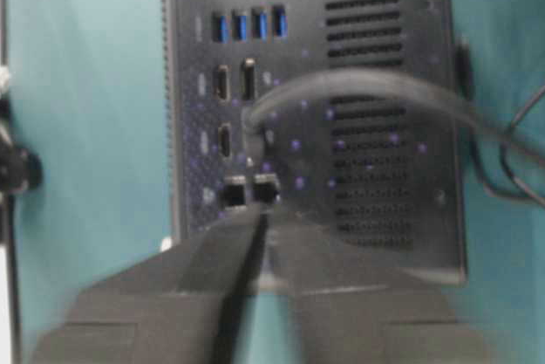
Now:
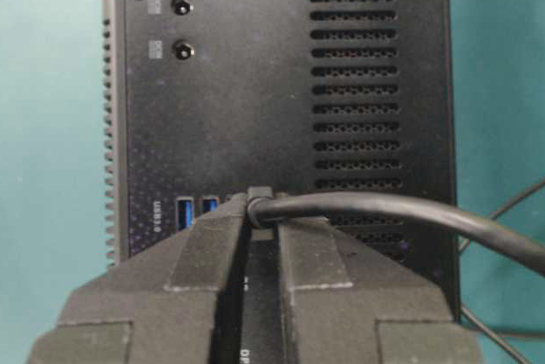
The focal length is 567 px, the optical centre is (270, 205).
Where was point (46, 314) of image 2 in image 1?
[151, 197]
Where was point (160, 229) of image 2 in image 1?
[202, 39]
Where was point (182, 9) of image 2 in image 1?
out of view
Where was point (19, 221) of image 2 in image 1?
[127, 119]
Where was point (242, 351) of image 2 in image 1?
[269, 134]
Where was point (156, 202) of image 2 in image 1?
[199, 19]
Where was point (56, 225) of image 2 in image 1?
[156, 119]
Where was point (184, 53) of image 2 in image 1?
out of view
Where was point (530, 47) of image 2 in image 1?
out of view
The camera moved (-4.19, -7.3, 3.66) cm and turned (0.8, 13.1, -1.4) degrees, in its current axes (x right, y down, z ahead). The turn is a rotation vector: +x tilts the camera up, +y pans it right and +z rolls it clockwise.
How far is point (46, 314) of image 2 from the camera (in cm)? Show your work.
Same point in image 1: (151, 197)
Lens distortion: small
Without the rotation = (151, 197) rotated by (-0.8, -13.1, 1.4) degrees = (6, 200)
Parallax in y = 200 − 314 = -114 px
Pixels from centre = 200 − 205 = -5 px
Depth = (focal length × move down − pixels from centre × move ahead) ÷ parallax = (567 × (-7.3) − (-5) × 3.66) ÷ (-114) = (-4139.1 − (-18.3)) ÷ (-114) = -4120.8 ÷ (-114) = 36.1 cm
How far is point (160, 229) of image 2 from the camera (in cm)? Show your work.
Same point in image 1: (202, 39)
Lens distortion: small
Without the rotation = (202, 39) rotated by (-0.8, -13.1, 1.4) degrees = (69, 35)
Parallax in y = 35 − 229 = -194 px
Pixels from centre = 35 − 205 = -170 px
Depth = (focal length × move down − pixels from centre × move ahead) ÷ parallax = (567 × (-7.3) − (-170) × 3.66) ÷ (-194) = (-4139.1 − (-622.2)) ÷ (-194) = -3516.9 ÷ (-194) = 18.1 cm
